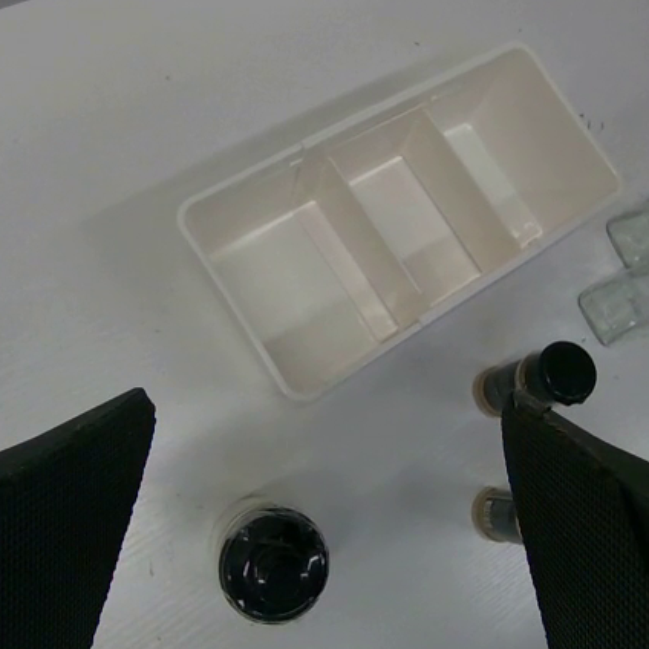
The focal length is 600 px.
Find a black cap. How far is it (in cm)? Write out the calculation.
Position in the image: (274, 562)
Edges: (235, 607), (315, 527)
Size in pixels = sqrt((315 - 235)^2 + (607 - 527)^2) = 113 px
Physical size ≈ 5.6 cm
Distance from the camera = focal length * physical size / size in pixels = 600 * 5.6 / 113 = 29.7 cm
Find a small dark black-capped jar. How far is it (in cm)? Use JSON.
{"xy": [553, 375], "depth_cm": 37.9}
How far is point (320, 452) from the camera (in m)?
0.439
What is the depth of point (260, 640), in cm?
40.2
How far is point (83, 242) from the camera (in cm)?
43.3
